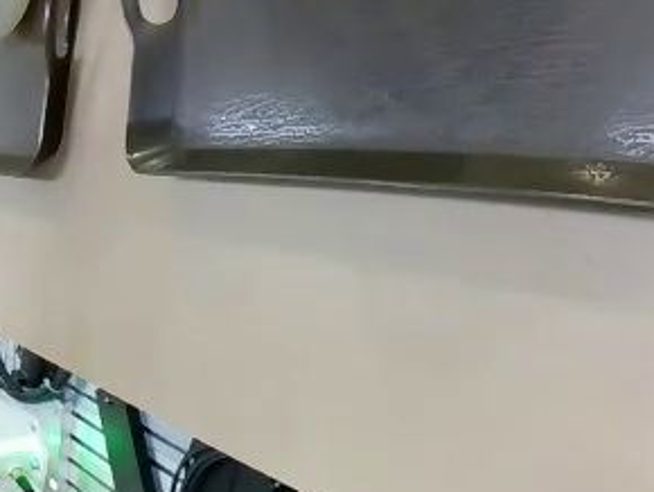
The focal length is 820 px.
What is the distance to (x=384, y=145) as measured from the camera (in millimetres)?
390

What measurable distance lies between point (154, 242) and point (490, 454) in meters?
0.290

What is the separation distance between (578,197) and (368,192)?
0.133 m

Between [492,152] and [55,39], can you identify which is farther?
[55,39]

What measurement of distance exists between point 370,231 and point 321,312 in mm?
53

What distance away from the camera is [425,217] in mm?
377

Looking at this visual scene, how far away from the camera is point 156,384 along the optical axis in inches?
21.03

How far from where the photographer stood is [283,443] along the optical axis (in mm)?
440

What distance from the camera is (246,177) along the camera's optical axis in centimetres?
43.9

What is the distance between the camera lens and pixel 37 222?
2.261ft

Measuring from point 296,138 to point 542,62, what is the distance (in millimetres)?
152

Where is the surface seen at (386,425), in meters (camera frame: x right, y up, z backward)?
(0.029, -0.085, -0.387)

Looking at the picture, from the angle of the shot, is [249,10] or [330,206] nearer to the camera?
[330,206]

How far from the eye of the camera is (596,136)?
309mm

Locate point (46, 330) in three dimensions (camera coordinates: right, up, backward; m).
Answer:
(-0.238, -0.070, -0.668)

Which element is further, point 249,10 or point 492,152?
point 249,10

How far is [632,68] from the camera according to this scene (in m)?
0.298

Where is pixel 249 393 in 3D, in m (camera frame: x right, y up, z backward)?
(-0.044, -0.084, -0.464)

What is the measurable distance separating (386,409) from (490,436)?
0.201 ft

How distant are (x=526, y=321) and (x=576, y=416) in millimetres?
45

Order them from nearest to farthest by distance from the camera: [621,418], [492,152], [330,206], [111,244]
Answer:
[621,418] < [492,152] < [330,206] < [111,244]

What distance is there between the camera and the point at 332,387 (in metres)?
0.415

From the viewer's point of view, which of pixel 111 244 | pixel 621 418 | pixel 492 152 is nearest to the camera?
pixel 621 418
